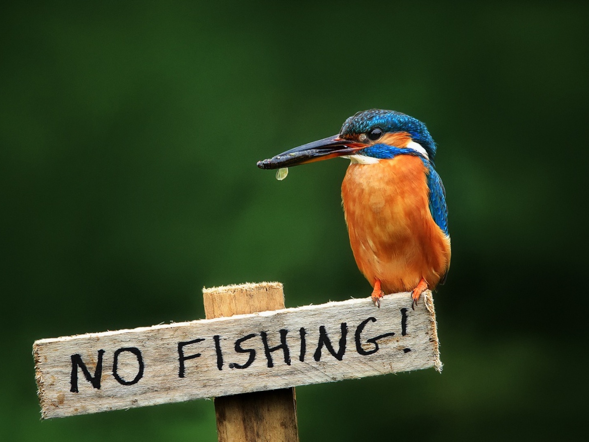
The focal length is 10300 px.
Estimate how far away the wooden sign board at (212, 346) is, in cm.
407.5
